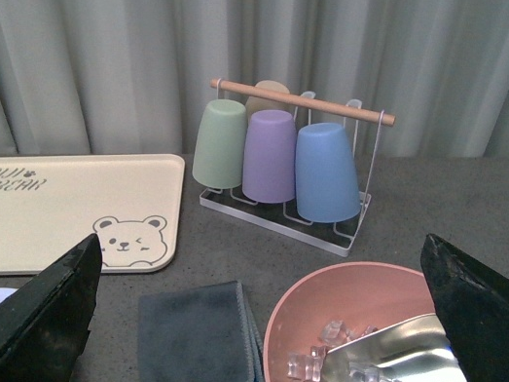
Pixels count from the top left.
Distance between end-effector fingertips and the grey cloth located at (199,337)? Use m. 0.338
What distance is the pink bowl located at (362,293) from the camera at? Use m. 0.368
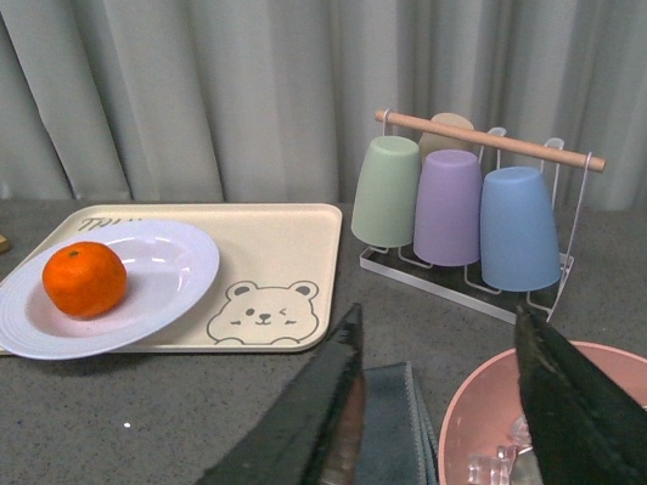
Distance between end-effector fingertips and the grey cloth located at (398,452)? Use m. 0.325
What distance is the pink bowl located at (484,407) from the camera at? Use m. 0.348
